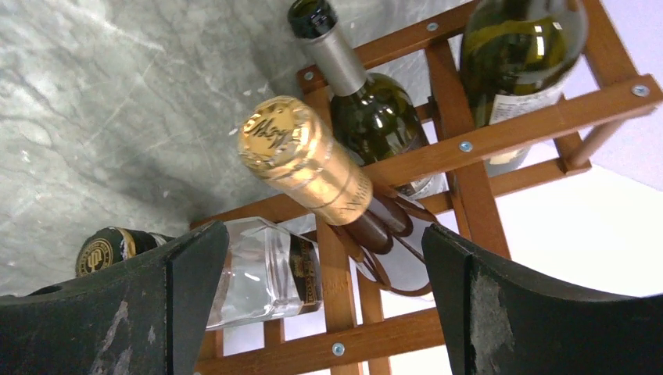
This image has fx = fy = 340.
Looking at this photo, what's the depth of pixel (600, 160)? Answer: 0.560 m, roughly.
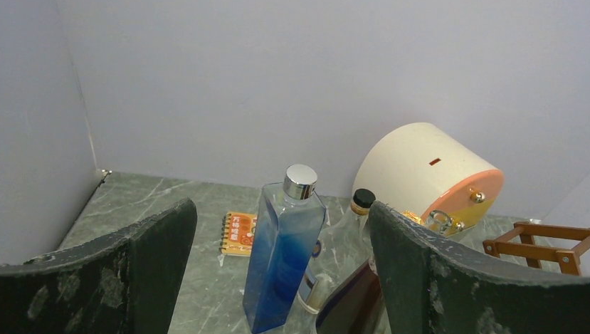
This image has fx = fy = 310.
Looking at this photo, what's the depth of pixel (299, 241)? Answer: 0.353 m, roughly.
